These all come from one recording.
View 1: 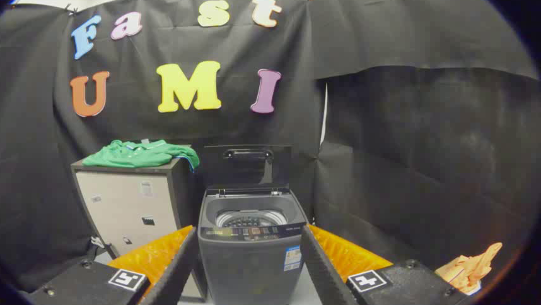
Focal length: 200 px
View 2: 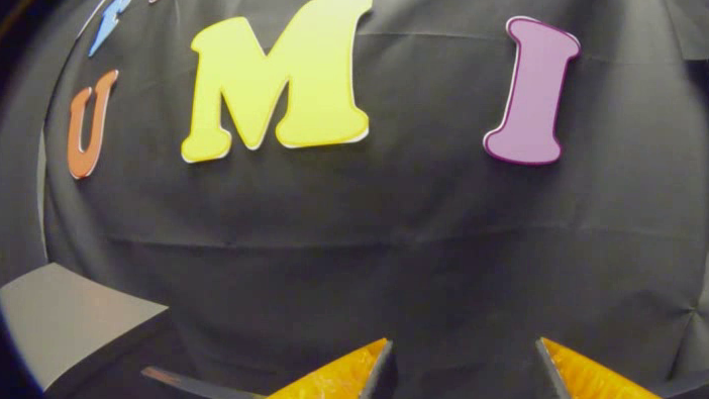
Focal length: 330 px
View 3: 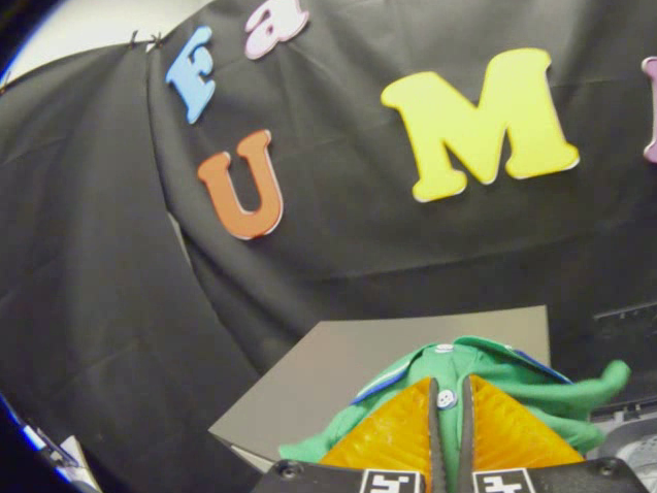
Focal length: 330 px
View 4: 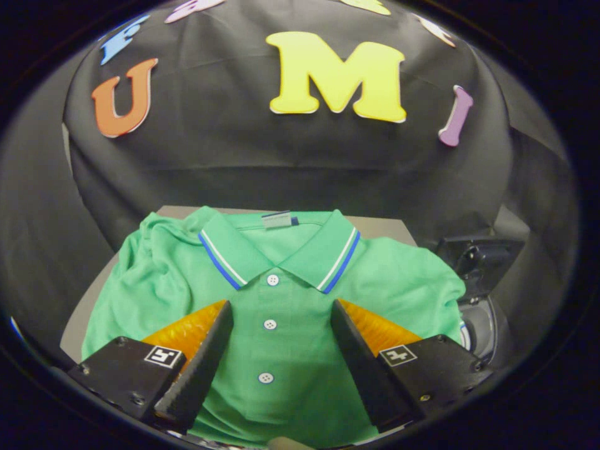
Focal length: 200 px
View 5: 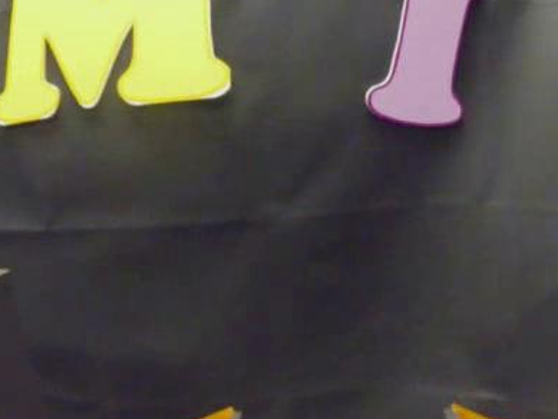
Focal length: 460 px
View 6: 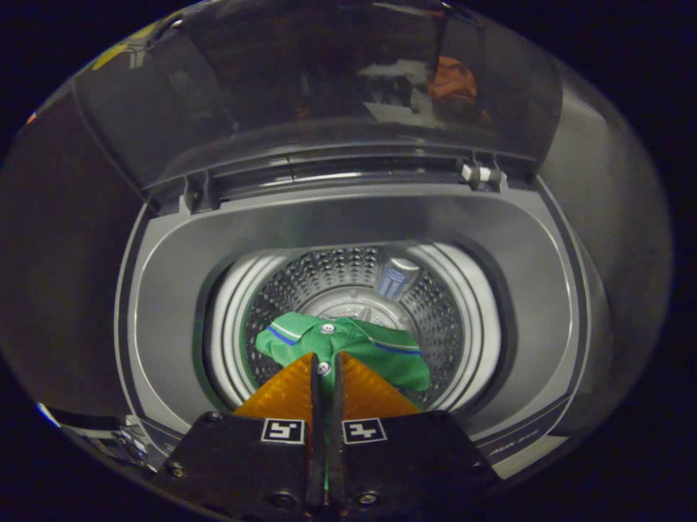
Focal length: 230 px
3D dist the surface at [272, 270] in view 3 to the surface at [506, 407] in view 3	33.0 in
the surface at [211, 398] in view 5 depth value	25.1 in
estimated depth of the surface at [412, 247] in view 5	23.4 in
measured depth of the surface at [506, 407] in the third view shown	3.7 in
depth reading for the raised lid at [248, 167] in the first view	36.2 in
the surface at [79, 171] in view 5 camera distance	22.8 in
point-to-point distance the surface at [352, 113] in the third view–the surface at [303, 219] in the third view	11.7 in
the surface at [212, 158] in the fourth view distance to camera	21.9 in
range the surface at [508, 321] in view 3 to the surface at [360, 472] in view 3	14.6 in
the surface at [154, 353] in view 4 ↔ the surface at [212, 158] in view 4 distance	24.6 in
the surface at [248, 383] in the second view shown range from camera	23.5 in
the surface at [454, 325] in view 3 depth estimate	16.0 in
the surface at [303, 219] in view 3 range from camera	31.4 in
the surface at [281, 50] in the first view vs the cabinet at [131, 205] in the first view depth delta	22.1 in
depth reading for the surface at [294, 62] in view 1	44.8 in
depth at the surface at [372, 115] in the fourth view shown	18.1 in
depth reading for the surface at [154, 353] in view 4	2.1 in
